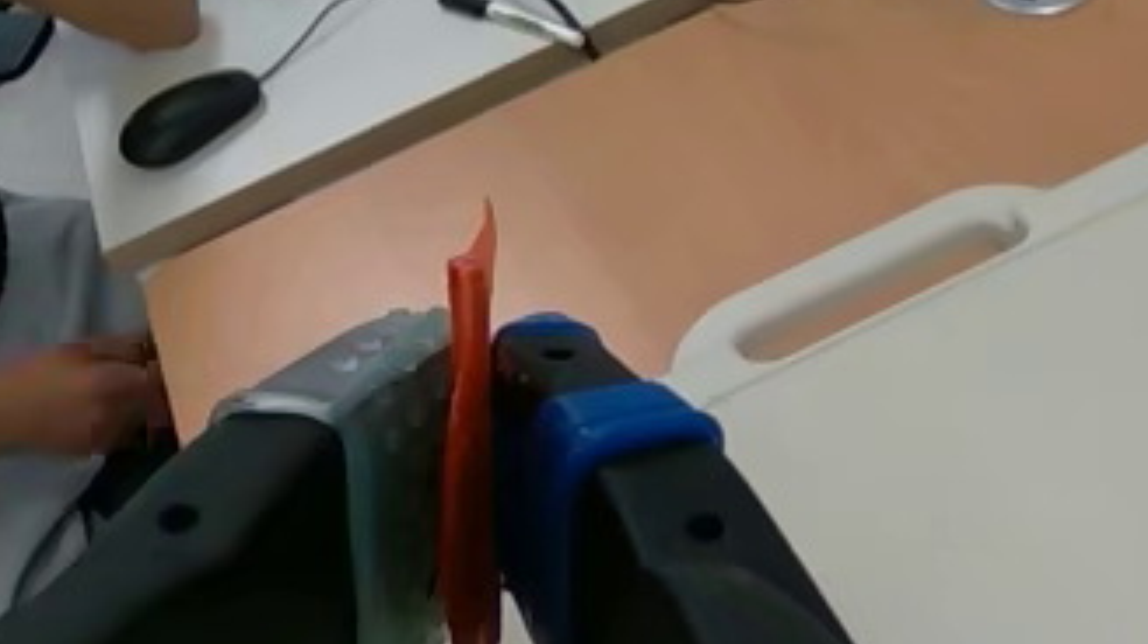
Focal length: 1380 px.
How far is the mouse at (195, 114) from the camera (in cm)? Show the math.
True size ≈ 10.5 cm
Opposite edges: (121, 152), (258, 84)
Size in pixels = √((258 − 121)² + (152 − 84)²) = 153 px
Depth = focal length × true size ÷ size in pixels = 1380 × 10.5 ÷ 153 = 94.7 cm
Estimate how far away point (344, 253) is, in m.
0.854
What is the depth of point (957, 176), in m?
0.775
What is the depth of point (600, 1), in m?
0.946
